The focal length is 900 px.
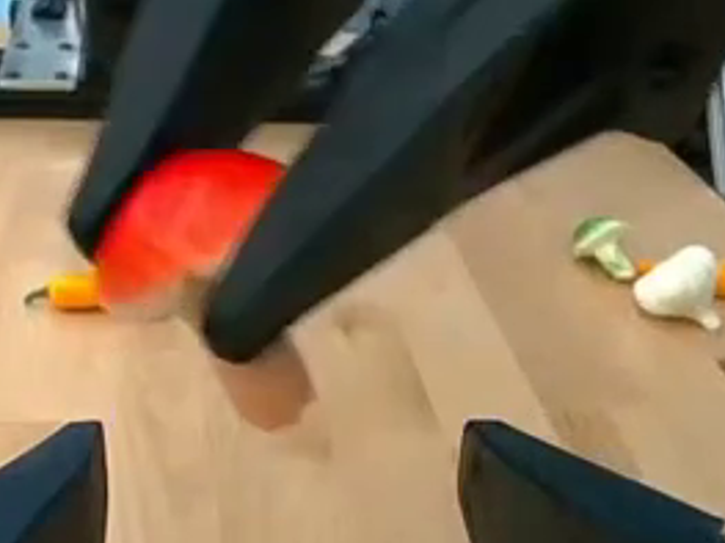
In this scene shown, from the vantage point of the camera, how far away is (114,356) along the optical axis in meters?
0.373

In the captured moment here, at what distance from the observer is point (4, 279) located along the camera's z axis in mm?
406

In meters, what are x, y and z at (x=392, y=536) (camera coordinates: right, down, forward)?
(0.010, 0.094, 0.317)

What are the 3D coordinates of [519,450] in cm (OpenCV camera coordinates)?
(1.6, 1.9, 9.9)

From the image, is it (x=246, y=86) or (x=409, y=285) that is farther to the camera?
(x=409, y=285)

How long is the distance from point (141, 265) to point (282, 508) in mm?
234

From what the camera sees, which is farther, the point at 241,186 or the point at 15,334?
the point at 15,334

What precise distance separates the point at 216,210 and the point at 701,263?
39.2 centimetres

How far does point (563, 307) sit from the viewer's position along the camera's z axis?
459 mm

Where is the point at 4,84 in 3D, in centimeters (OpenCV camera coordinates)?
(-22.6, -12.0, 54.3)

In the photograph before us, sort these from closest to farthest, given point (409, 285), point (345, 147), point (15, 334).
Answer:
point (345, 147) → point (15, 334) → point (409, 285)

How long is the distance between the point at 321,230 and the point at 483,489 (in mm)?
35

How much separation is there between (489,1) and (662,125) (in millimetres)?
45

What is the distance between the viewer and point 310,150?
10.2cm

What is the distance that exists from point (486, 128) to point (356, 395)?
0.885ft

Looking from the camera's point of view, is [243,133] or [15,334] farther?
[15,334]

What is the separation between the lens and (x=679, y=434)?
15.44 inches

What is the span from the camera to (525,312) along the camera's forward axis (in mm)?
451

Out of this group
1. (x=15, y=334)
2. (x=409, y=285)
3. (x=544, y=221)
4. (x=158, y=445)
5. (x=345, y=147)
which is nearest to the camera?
(x=345, y=147)

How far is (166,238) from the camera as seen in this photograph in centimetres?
10.1

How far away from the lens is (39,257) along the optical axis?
1.399 feet

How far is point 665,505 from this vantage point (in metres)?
0.086

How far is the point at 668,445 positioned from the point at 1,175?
0.367 metres
